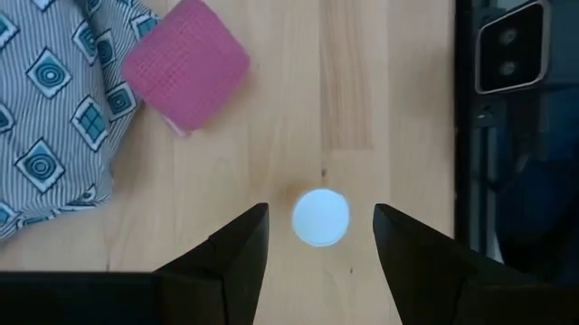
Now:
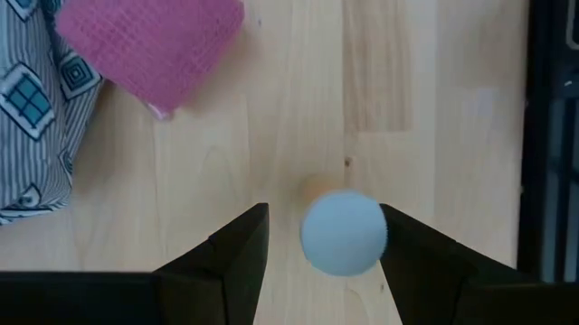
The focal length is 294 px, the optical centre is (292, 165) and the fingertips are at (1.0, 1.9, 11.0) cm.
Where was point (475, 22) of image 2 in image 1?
[415, 72]
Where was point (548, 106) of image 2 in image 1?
[469, 132]
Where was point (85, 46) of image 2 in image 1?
[142, 87]
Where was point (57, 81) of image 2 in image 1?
[106, 108]
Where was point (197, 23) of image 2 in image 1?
[219, 72]
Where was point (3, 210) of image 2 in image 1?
[67, 204]
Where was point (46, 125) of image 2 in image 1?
[101, 141]
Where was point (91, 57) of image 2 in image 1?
[145, 94]
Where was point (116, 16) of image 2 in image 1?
[166, 68]
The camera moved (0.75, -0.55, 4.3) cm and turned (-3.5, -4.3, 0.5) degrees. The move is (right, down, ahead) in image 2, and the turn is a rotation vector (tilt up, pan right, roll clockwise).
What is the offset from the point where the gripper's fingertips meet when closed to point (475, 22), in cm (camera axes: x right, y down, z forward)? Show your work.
Match in image 1: (415, 72)
Lens distortion: small
Without the rotation = (415, 72) rotated by (3.5, 4.3, -0.5) degrees = (444, 47)
Parallax in x = 444 - 475 = -31 px
Pixels from centre = 444 - 292 = 152 px
Depth = (focal length * move right - pixels from centre * move ahead) / parallax = (294 * 0.75 - 152 * 4.3) / (-31) = (220.5 - 653.6) / (-31) = -433.1 / (-31) = 14.0 cm
Right of the camera ≈ 8.9 cm
Down from the camera ≈ -7.0 cm
From the fingertips = (right, down, depth) - fingertips = (8.9, -7.0, 14.0) - (1.0, 1.9, 11.0) = (7.9, -8.9, 3.0) cm
Would closing now pinch that exact spot? no
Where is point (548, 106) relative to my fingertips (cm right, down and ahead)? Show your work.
Match in image 1: (469, 132)
Lens distortion: small
Without the rotation = (469, 132) rotated by (3.5, 4.3, -0.5) degrees = (502, 110)
Parallax in x = 502 - 548 = -46 px
Pixels from centre = 502 - 292 = 210 px
Depth = (focal length * move right - pixels from centre * move ahead) / parallax = (294 * 0.75 - 210 * 4.3) / (-46) = (220.5 - 903) / (-46) = -682.5 / (-46) = 14.8 cm
Right of the camera ≈ 13.1 cm
Down from the camera ≈ -3.1 cm
From the fingertips = (right, down, depth) - fingertips = (13.1, -3.1, 14.8) - (1.0, 1.9, 11.0) = (12.1, -5.0, 3.8) cm
Would closing now pinch that exact spot? no
